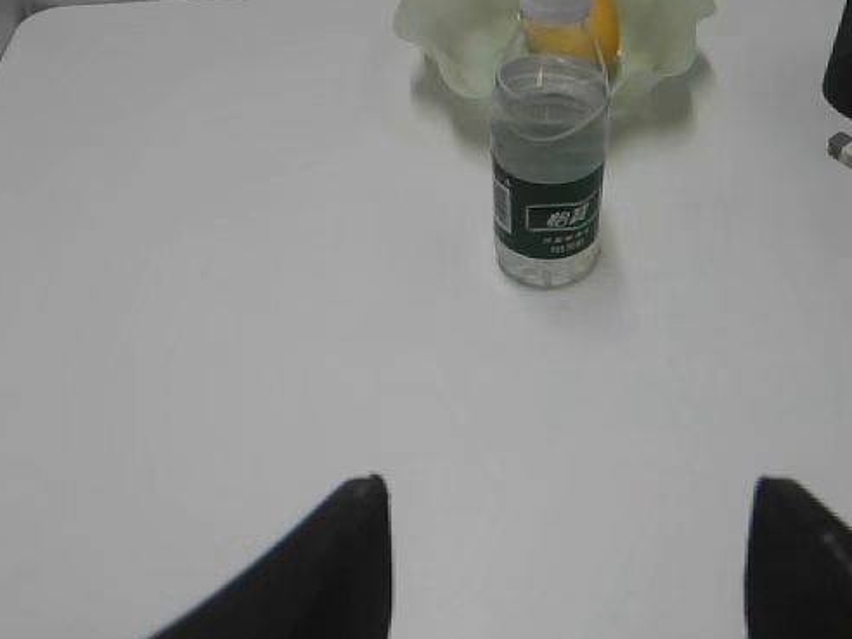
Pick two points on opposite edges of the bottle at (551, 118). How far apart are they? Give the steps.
Real size ≈ 5.4 cm
Edge pixels: (492, 118), (606, 118)
Size in pixels = 606 - 492 = 114 px
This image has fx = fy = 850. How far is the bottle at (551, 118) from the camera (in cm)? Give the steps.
Depth = focal length * real size / size in pixels = 850 * 5.4 / 114 = 40.3 cm
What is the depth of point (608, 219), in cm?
50.6
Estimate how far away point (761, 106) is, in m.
0.581
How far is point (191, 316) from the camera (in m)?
0.453
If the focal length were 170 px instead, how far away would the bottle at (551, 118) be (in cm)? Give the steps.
Depth = focal length * real size / size in pixels = 170 * 5.4 / 114 = 8.1 cm
